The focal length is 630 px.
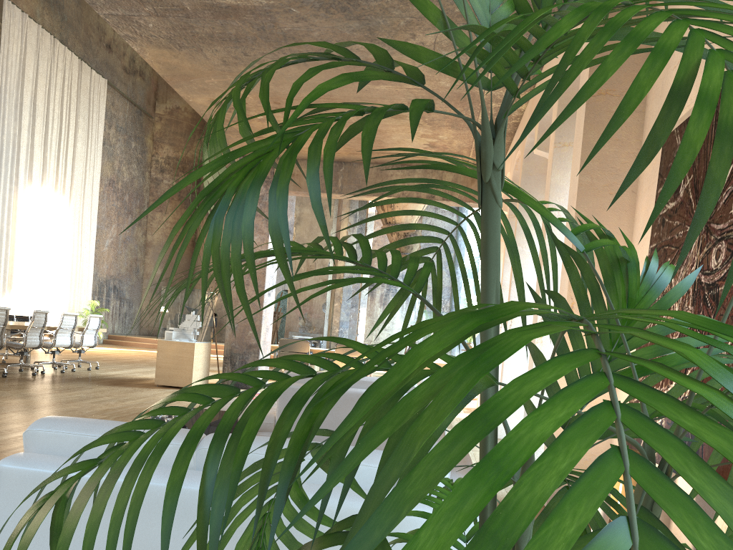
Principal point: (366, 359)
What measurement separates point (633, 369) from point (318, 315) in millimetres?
16900

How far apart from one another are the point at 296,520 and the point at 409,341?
0.15m

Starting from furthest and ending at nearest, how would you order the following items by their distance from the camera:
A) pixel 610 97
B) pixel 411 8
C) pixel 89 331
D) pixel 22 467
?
1. pixel 89 331
2. pixel 411 8
3. pixel 610 97
4. pixel 22 467

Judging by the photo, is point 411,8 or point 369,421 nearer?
point 369,421

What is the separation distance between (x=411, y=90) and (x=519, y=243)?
211cm

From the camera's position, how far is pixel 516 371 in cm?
727

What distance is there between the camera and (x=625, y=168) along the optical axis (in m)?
4.12

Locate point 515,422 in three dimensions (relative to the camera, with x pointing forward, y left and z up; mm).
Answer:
(7287, -1721, -727)

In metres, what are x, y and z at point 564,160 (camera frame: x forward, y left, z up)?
(5.22, -1.64, 1.66)

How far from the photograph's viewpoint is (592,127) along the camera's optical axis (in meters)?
4.14

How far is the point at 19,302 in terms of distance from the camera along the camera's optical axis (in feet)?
56.8

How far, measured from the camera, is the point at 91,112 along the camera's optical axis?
19.9 metres

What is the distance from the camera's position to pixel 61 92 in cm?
1819

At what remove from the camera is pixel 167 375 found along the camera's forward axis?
9.68 meters

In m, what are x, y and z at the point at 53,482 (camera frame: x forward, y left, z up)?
(1.70, 0.85, -0.33)

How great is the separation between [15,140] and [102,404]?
1263 centimetres

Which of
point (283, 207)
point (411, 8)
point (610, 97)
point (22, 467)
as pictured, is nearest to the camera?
point (283, 207)

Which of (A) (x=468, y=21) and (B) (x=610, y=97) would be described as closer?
(A) (x=468, y=21)

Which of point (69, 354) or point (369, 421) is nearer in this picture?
point (369, 421)

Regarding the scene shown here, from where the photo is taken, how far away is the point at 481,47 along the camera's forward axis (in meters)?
0.51

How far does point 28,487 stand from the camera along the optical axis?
1.71m

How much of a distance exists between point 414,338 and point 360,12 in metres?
5.89

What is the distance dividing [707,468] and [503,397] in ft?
0.32
